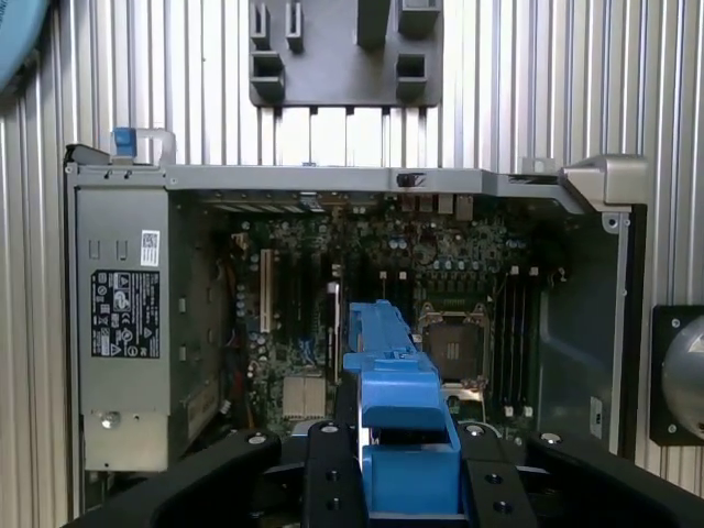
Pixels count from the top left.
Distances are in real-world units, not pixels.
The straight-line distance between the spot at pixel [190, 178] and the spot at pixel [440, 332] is 290 millimetres.
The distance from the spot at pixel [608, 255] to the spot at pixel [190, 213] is 327 millimetres.
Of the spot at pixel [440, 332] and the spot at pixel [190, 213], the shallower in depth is the spot at pixel [190, 213].
